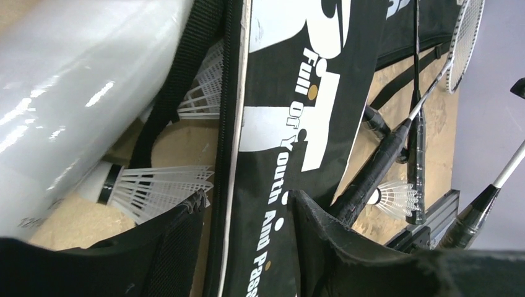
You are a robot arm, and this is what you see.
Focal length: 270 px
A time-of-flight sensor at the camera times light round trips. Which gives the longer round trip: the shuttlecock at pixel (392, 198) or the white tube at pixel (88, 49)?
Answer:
The shuttlecock.
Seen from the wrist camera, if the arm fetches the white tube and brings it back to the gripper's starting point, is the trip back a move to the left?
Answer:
No.
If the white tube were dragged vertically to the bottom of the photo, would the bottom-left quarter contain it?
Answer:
Yes.
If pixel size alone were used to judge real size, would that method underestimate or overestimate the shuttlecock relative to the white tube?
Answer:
Underestimate.
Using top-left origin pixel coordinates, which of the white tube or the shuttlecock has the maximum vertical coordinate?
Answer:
The shuttlecock.
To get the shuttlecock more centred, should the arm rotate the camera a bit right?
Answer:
Yes.
